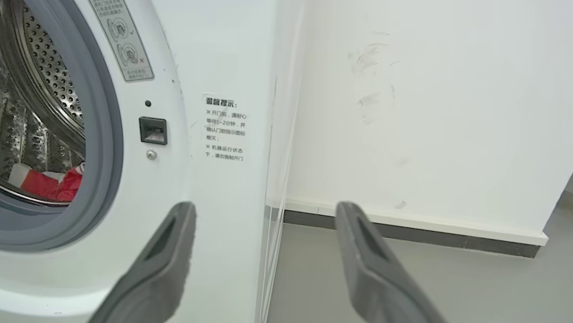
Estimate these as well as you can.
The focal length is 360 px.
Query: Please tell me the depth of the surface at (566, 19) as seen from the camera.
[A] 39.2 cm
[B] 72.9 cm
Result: B
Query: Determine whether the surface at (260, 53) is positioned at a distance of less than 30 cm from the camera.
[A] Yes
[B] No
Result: A
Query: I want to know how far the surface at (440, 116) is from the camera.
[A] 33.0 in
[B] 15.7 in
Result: A
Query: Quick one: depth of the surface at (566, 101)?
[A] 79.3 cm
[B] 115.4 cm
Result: A
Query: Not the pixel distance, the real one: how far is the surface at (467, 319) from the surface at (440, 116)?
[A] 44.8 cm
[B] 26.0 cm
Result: A
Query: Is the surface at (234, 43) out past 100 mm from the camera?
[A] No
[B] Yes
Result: B
